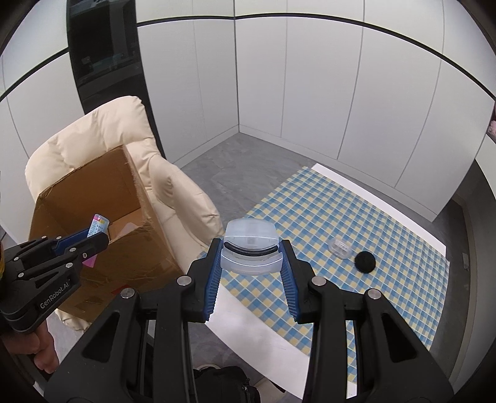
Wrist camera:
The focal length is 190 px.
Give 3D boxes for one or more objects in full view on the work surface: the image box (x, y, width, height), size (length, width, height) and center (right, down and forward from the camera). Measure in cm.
small clear plastic box: [328, 237, 24, 22]; [6.1, 5.0, 1.7]; [20.4, 10.2, 38.0] cm

